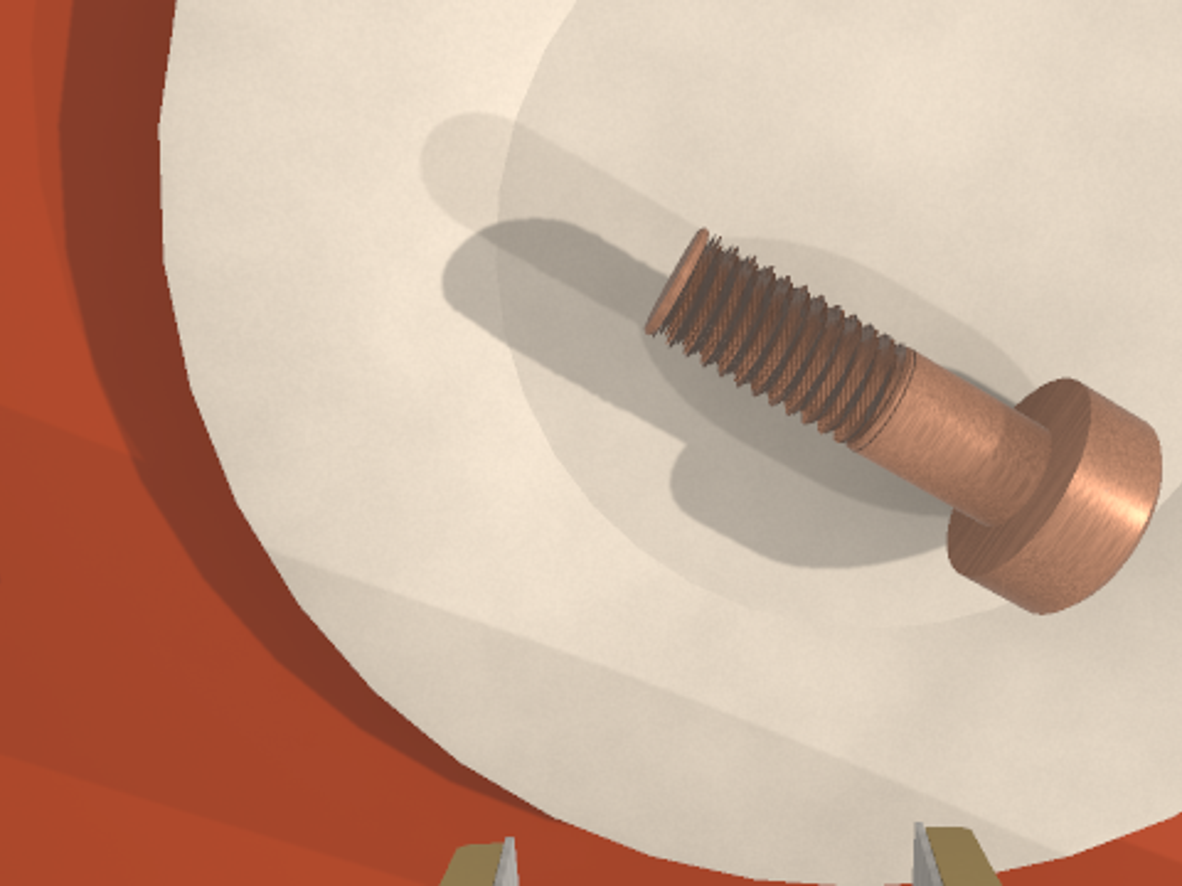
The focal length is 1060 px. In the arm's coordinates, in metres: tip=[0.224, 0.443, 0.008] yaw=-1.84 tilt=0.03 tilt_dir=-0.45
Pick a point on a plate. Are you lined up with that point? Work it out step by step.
Plate: at (737, 554)
Where the gripper would land: (703, 532)
Gap right in the image ≈ 0.005 m
Gap up in the image ≈ -0.005 m
Image right, in the arm's axes = (cos(yaw), sin(yaw)) = (cos(-1.84), sin(-1.84)) = (-0.266, -0.964)
Image up, in the arm's axes = (-sin(yaw), cos(yaw)) = (0.964, -0.266)
Move = gap right × image right + gap up × image up = 0.005 × (-0.266, -0.964) + (-0.005) × (0.964, -0.266) = (-0.006, -0.003) m
New position = tip + move = (0.224, 0.443) + (-0.006, -0.003) = (0.218, 0.440) m
Distance to move = √((-0.006)² + (-0.003)²) = 0.007 m
Lined up (within 0.02 m)? 0.007 < 0.02, so yes
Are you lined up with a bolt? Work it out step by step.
Bolt: at (934, 429)
Where the gripper would land: (703, 532)
Gap right in the image ≈ 0.036 m
Gap up in the image ≈ 0.028 m
Image right, in the arm's axes = (cos(yaw), sin(yaw)) = (cos(-1.84), sin(-1.84)) = (-0.266, -0.964)
Image up, in the arm's axes = (-sin(yaw), cos(yaw)) = (0.964, -0.266)
Move = gap right × image right + gap up × image up = 0.036 × (-0.266, -0.964) + 0.028 × (0.964, -0.266) = (0.017, -0.042) m
New position = tip + move = (0.224, 0.443) + (0.017, -0.042) = (0.241, 0.401) m
Distance to move = √(0.017² + (-0.042)²) = 0.045 m
Lined up (within 0.02 m)? 0.045 ≥ 0.02, so no
